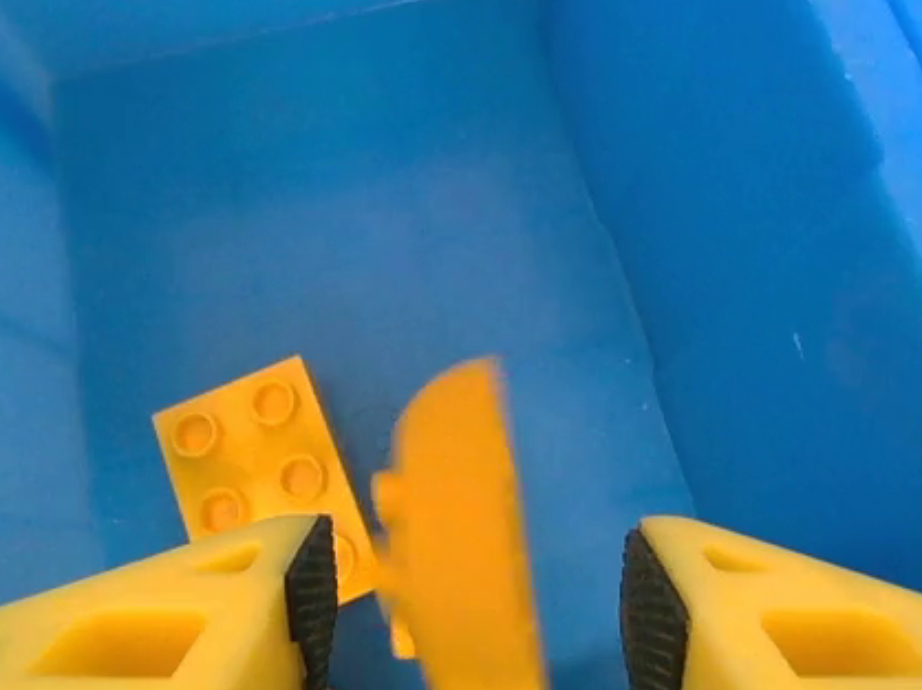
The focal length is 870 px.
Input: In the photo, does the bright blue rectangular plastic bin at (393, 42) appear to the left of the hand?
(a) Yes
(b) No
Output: (a)
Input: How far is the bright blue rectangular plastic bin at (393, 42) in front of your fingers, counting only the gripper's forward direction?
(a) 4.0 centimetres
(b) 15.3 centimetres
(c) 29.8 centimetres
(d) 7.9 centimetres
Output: (b)
